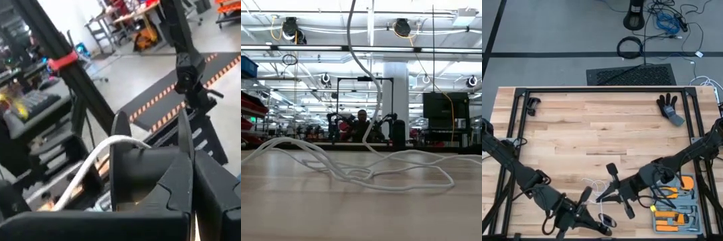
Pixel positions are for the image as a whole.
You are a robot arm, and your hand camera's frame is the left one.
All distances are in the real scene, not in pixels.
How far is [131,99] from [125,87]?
591 mm

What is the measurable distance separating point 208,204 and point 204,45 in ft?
12.483

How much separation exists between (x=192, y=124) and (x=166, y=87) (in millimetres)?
2269

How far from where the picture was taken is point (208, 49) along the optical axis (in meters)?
3.260

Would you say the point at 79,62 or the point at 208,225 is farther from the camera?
the point at 79,62

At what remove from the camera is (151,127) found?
2.265 meters

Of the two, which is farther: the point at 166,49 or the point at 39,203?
the point at 166,49

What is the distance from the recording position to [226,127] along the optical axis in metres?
1.721

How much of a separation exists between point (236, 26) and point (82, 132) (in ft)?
11.991

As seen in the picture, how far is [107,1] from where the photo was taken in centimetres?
561.3

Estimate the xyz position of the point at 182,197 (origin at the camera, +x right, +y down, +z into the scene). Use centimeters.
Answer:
(1.6, 2.0, 6.2)

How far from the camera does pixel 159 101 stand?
263.0cm

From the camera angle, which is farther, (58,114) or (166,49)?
(166,49)

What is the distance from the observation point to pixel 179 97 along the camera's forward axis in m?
2.462

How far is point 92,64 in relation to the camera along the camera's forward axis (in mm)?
5762

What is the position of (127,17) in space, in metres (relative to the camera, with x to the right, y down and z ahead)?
(0.138, -2.004, 4.853)

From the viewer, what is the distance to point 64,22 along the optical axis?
549.1 cm

